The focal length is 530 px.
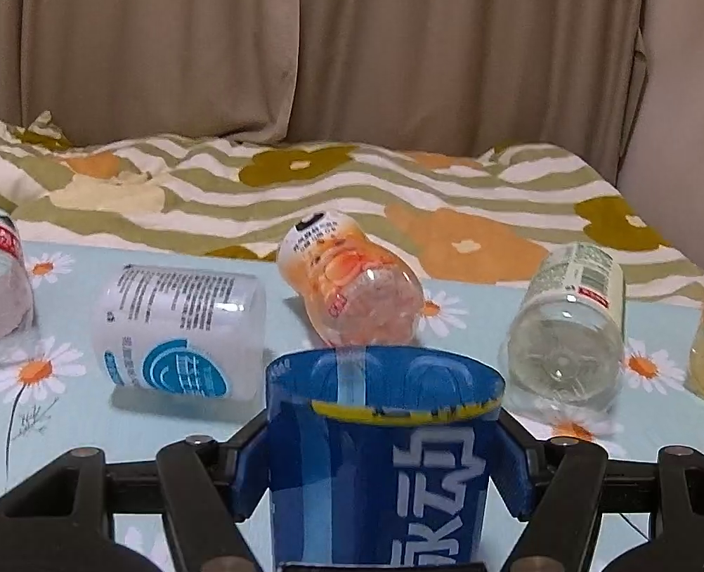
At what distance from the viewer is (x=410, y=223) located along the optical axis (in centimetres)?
84.7

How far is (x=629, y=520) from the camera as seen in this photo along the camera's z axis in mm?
188

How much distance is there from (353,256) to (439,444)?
0.539 ft

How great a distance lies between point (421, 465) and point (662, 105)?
1365 mm

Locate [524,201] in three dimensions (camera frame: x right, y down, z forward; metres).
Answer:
(0.363, -0.181, 1.059)

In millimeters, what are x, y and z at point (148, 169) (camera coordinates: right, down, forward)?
(-454, -261, 1088)

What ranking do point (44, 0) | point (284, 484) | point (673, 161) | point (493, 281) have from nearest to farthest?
1. point (284, 484)
2. point (493, 281)
3. point (673, 161)
4. point (44, 0)

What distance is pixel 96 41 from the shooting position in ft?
4.224

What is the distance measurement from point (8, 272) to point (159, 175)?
888 mm

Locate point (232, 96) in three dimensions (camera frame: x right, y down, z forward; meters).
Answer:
(-0.323, -0.504, 1.310)

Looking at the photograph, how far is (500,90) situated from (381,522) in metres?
1.488

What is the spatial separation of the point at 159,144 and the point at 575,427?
1230 millimetres

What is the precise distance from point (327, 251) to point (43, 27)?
1.563 metres

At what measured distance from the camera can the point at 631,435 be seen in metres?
0.235

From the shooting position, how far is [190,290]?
0.736 feet

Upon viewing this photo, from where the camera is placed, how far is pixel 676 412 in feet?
0.824

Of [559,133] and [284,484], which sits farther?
[559,133]

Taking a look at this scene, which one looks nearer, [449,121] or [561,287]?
[561,287]

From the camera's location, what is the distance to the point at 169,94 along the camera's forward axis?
1328 mm

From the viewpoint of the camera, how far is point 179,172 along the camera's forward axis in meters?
1.063

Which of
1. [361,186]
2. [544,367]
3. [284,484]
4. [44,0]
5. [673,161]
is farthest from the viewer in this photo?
[44,0]

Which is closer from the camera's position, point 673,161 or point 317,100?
point 673,161

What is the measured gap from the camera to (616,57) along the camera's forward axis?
1.211 m
